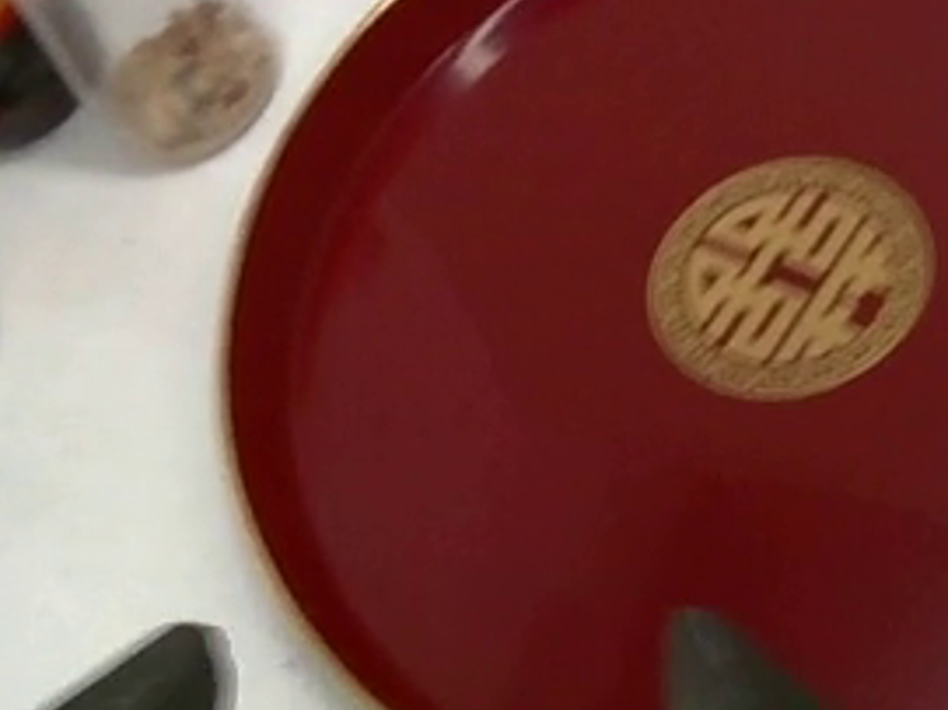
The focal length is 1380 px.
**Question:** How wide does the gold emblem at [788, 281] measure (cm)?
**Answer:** About 7.1 cm

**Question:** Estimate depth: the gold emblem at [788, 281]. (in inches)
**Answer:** About 13.8 in

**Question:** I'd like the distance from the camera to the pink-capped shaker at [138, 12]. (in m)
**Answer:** About 0.401 m

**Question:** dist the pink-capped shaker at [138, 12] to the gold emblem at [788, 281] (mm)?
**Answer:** About 205 mm

